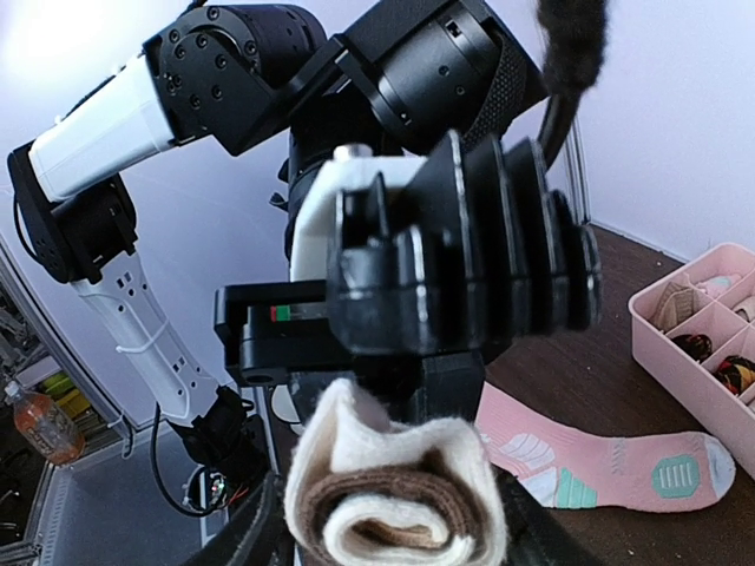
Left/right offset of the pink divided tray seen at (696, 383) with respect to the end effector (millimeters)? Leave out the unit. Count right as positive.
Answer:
+318
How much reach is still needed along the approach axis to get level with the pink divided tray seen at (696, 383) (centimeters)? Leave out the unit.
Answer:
18.4
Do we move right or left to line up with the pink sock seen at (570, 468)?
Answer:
right
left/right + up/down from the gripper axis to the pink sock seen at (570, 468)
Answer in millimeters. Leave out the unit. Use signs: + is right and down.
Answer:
[+189, +230]
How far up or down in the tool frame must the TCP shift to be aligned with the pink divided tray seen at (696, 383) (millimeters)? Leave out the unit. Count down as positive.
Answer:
+136
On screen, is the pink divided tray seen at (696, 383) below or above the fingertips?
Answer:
above
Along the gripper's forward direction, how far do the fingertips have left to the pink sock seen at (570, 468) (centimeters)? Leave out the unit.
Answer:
18.1
